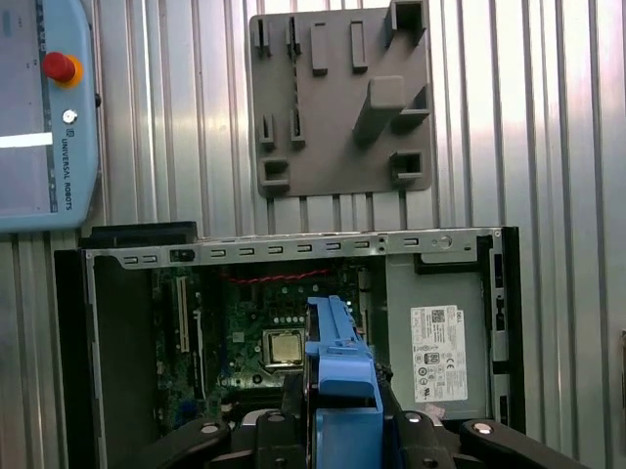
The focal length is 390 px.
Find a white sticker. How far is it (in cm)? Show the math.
Pixel: (437, 326)
Edge pixels: (437, 307), (441, 400)
Size in pixels = sqrt((441 - 437)^2 + (400 - 307)^2) = 93 px
True size: about 7.7 cm
Distance from the camera = focal length * true size / size in pixels = 390 * 7.7 / 93 = 32.3 cm
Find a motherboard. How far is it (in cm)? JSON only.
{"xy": [229, 324], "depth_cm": 45.4}
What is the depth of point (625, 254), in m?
0.462
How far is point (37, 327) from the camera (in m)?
0.475
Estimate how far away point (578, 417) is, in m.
0.467
